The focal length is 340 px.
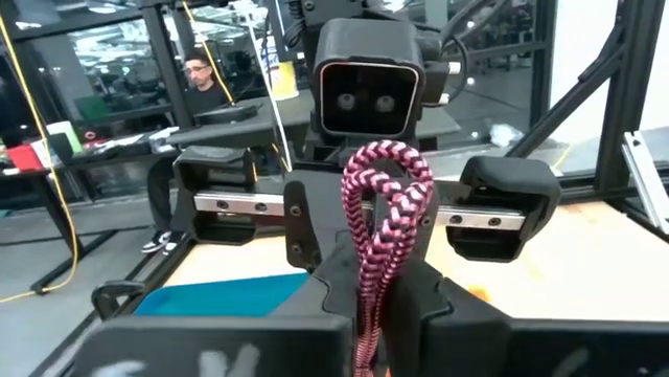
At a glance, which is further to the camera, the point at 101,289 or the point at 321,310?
the point at 101,289

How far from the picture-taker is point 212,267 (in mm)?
545

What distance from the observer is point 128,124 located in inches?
122.91

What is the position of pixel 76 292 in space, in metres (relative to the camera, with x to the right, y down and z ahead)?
(-1.483, 0.570, 1.903)

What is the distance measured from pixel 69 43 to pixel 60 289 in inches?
87.40

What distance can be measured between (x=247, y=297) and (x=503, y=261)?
0.974 feet

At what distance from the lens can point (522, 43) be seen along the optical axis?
304.8 centimetres

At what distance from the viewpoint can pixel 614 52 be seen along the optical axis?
452 mm

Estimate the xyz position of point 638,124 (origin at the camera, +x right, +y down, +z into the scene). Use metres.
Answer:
(0.436, -0.099, 0.487)

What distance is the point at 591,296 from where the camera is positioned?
14.60 inches

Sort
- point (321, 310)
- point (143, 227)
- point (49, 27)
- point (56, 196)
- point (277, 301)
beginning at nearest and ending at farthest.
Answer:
point (321, 310) < point (277, 301) < point (56, 196) < point (143, 227) < point (49, 27)

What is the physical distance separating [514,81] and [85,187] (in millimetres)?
4276

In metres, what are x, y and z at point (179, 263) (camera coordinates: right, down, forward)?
(-0.268, 0.120, 0.569)

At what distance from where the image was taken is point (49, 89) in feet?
9.94

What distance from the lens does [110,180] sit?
3292 millimetres

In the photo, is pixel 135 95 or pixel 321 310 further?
pixel 135 95

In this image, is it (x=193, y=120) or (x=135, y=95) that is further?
(x=135, y=95)

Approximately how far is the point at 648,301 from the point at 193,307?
1.647 ft

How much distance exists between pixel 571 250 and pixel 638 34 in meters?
0.30

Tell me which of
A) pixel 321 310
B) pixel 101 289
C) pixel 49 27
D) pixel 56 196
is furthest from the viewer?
pixel 49 27

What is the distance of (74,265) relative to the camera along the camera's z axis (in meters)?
2.21

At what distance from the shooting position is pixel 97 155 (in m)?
1.74

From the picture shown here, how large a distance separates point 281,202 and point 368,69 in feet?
0.26
